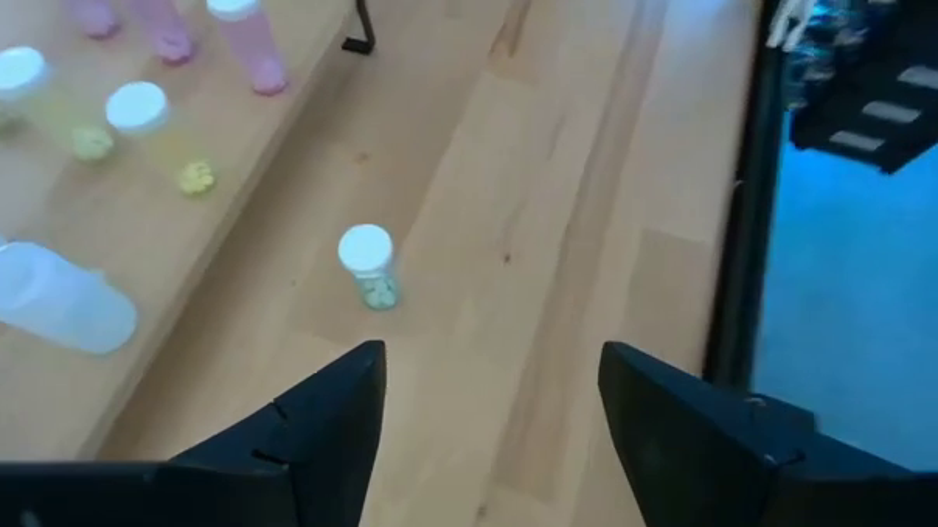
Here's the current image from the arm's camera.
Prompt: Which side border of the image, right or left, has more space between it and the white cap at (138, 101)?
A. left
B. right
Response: B

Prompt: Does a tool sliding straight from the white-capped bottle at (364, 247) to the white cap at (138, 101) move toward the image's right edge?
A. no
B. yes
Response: A

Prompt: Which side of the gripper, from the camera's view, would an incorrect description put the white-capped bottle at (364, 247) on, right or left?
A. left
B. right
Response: B

